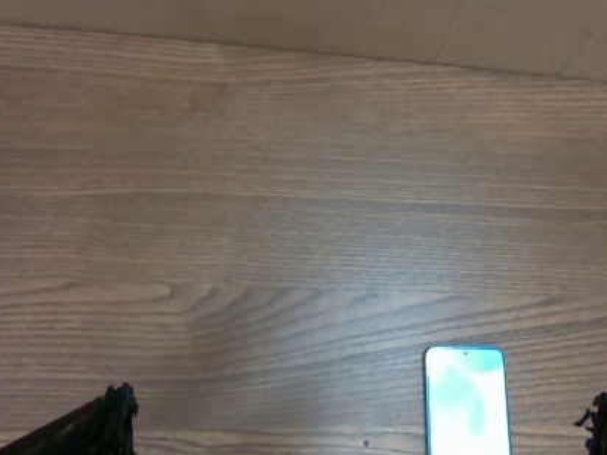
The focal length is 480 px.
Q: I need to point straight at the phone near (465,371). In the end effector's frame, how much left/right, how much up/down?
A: To line the gripper up with the phone near (465,371) in its own frame, it should move 9.0 centimetres right and 21.7 centimetres down.
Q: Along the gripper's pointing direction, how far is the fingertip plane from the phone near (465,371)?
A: The remaining forward travel before the fingers are even with the phone near (465,371) is 27.5 centimetres.
